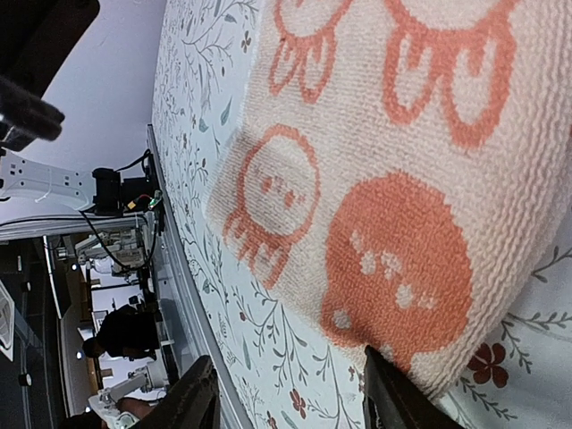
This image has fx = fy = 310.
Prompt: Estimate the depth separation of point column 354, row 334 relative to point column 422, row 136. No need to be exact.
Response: 1 inch.

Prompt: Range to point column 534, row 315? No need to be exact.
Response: 2 inches.

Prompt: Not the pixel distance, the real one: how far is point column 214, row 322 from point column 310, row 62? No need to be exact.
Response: 10 inches.

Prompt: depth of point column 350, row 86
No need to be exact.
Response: 3 inches.

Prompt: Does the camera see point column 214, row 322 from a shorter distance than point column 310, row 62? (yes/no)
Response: No.

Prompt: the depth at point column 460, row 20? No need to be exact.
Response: 2 inches.

